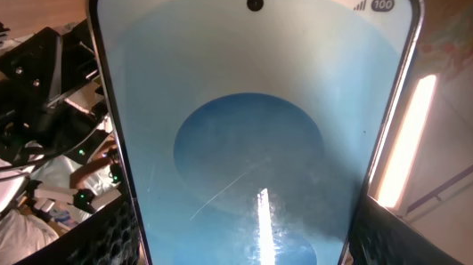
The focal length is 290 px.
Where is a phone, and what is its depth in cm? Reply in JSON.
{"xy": [255, 61], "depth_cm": 6.5}
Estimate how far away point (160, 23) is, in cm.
6.1
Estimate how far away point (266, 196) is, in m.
0.082
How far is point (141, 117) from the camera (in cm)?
7.2
